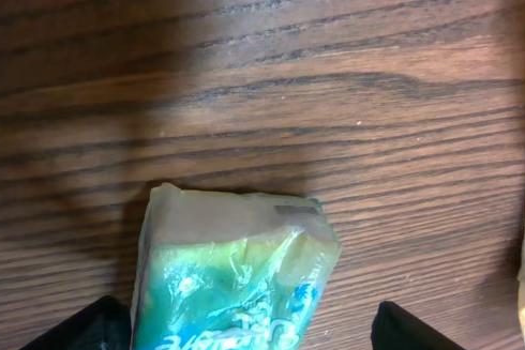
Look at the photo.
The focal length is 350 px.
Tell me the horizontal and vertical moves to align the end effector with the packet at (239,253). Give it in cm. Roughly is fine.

0 centimeters left and 2 centimeters up.

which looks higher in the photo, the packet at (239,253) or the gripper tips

The packet at (239,253).

